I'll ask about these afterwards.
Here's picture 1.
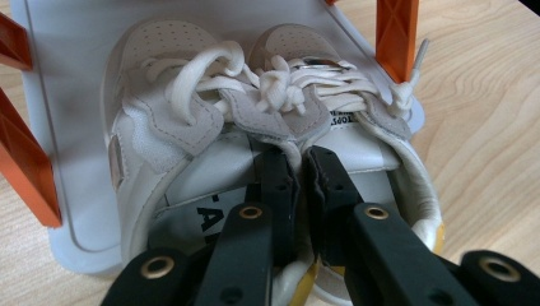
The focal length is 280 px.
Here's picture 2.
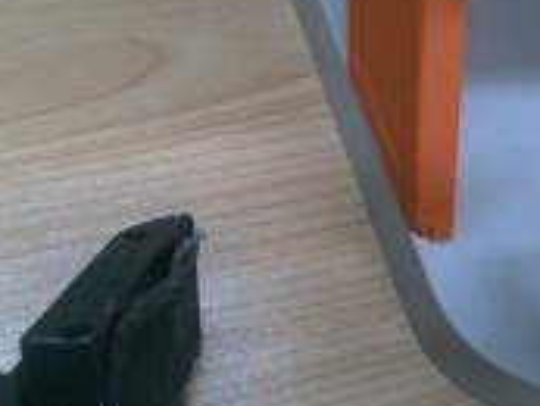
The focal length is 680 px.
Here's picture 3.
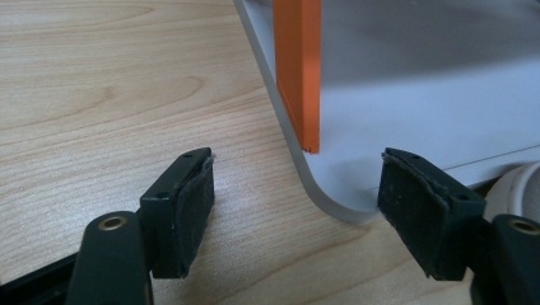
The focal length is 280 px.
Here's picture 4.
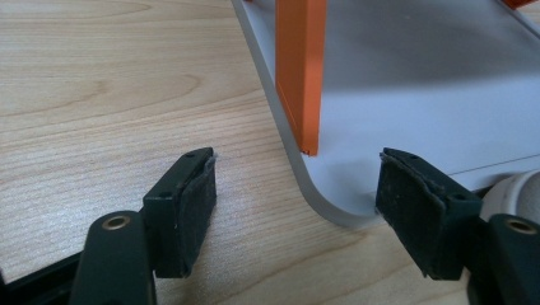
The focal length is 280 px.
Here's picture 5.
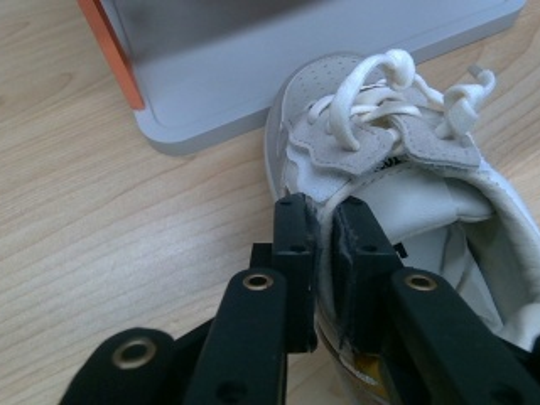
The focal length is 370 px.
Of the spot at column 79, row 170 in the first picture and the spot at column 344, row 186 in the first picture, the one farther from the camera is the spot at column 79, row 170 in the first picture.
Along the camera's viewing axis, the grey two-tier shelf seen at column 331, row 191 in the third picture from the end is 10.7 cm out.
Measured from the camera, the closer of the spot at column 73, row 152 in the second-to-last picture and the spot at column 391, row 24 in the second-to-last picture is the spot at column 73, row 152 in the second-to-last picture.
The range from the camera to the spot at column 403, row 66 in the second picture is 10.4 cm.
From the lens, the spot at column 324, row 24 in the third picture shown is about 16.7 cm away.
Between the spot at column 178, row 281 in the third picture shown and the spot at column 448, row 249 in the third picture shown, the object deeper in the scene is the spot at column 178, row 281 in the third picture shown.
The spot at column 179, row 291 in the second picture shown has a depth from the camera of 8.5 cm.
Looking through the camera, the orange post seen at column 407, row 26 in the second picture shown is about 10.1 cm away.
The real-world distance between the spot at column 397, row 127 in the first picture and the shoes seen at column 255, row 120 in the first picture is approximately 5.9 cm.
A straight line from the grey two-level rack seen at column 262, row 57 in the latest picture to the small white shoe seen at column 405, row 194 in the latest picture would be 14.6 cm long.
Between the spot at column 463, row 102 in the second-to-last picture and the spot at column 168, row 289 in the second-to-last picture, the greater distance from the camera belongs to the spot at column 463, row 102 in the second-to-last picture.
